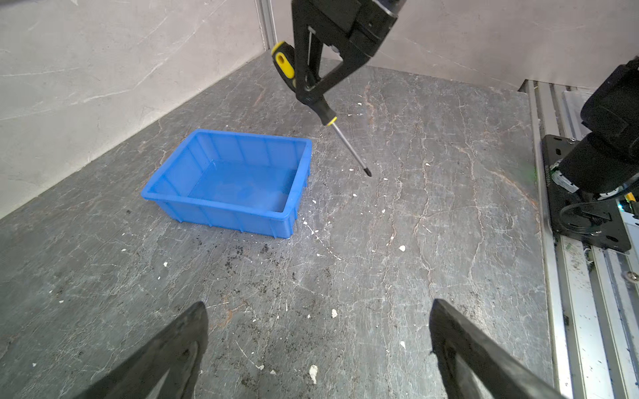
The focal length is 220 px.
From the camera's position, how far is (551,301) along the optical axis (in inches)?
9.57

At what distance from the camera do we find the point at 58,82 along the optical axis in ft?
1.25

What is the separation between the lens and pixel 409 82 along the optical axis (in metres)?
0.56

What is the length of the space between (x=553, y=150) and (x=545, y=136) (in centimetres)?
3.6

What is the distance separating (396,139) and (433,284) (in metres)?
0.26

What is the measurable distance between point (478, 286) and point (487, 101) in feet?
1.38

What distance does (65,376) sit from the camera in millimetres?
222

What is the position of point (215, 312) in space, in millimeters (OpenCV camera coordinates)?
(-117, 127, 252)

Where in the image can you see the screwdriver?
(349, 147)

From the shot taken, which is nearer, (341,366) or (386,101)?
(341,366)

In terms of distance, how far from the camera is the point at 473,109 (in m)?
0.48

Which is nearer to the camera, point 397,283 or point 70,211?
point 397,283

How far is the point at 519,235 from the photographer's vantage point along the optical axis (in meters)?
0.29

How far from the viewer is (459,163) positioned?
37.8cm

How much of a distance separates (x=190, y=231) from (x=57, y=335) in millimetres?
159

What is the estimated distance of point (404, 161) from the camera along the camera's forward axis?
1.267 feet

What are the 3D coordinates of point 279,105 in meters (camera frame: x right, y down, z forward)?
(-0.093, -0.192, 0.530)

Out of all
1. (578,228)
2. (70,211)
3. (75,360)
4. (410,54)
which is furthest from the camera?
(410,54)
